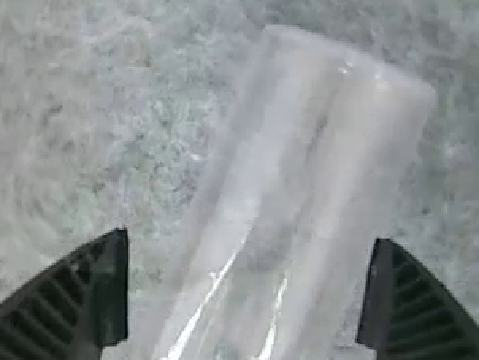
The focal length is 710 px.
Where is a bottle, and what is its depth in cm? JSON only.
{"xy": [316, 148], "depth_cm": 18.3}
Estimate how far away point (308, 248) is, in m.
0.182
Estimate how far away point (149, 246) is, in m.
0.200
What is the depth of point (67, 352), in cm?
10.2
